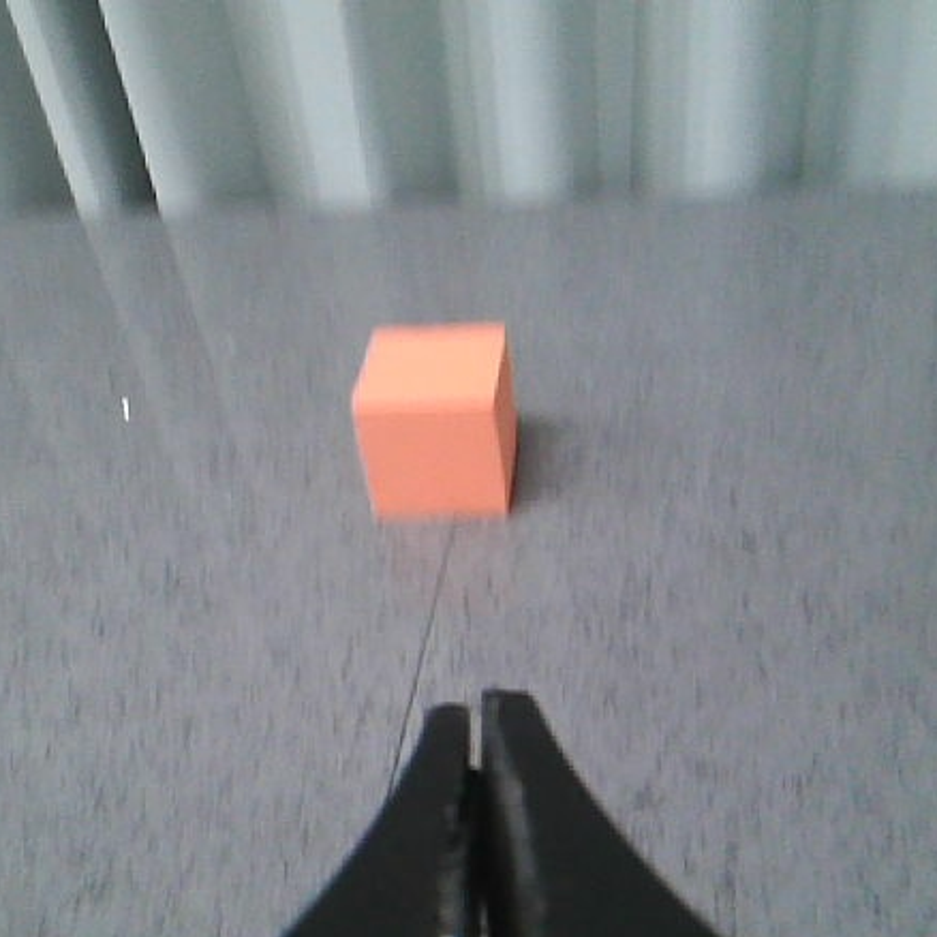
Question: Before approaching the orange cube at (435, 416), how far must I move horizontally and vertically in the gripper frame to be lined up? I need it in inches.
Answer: Move 0.7 inches left and 2.0 inches down.

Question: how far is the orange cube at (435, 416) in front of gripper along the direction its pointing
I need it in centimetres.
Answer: Still 31.2 centimetres.

